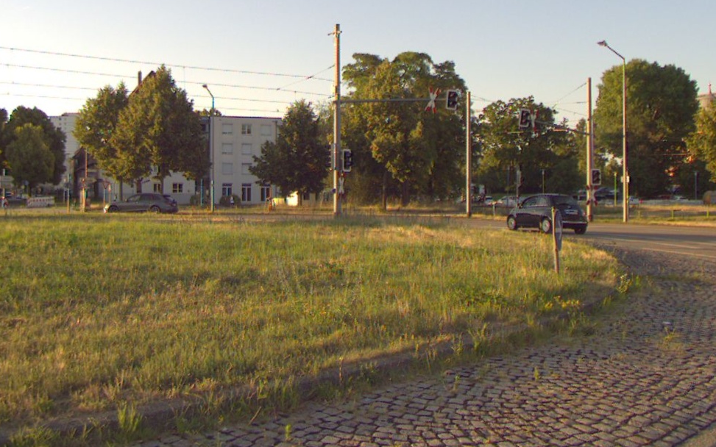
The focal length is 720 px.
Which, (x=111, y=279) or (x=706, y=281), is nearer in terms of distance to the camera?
(x=111, y=279)

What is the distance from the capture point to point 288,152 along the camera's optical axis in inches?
2649

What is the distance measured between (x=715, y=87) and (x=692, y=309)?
47601mm

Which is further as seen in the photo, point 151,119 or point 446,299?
point 151,119

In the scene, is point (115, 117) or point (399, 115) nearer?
point (399, 115)

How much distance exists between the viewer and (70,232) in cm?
1443

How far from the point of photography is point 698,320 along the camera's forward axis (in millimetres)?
8347

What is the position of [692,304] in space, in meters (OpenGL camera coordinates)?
(3.86, -0.89, -9.27)

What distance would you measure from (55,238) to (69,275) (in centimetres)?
524

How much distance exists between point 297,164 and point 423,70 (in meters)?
14.4

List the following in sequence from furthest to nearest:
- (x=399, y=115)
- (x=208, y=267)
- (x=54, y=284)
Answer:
(x=399, y=115) → (x=208, y=267) → (x=54, y=284)

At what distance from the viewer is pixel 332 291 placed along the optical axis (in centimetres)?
823

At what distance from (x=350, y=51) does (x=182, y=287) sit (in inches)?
2326

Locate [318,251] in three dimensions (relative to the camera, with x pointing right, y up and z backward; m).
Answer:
(-0.71, -0.44, -12.40)

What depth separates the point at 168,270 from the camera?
31.4 ft

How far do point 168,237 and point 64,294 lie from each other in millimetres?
6179

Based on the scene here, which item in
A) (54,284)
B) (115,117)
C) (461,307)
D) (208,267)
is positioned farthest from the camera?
(115,117)

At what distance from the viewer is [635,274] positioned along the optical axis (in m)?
12.2

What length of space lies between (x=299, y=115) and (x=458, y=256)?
57.3 m

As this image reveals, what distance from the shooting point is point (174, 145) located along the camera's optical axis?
195ft

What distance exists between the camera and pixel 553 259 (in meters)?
12.3

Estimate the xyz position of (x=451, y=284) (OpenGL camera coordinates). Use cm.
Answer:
(97, -62, -809)

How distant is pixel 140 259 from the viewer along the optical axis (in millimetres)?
10483
